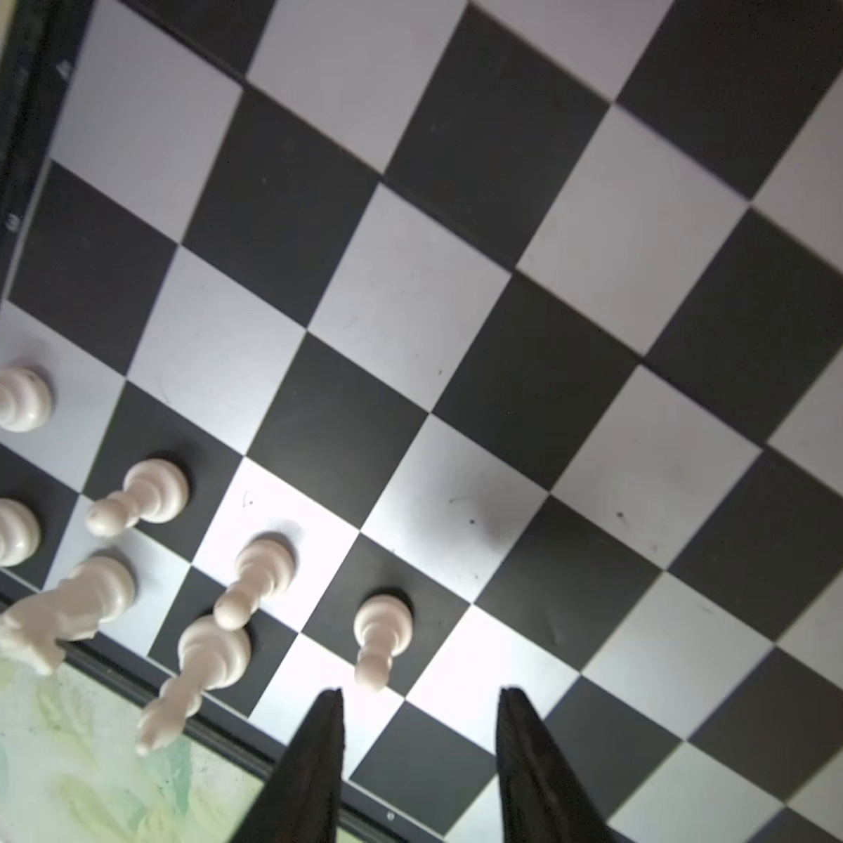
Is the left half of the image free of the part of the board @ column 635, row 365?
Yes
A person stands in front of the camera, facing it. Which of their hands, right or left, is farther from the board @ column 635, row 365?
Right
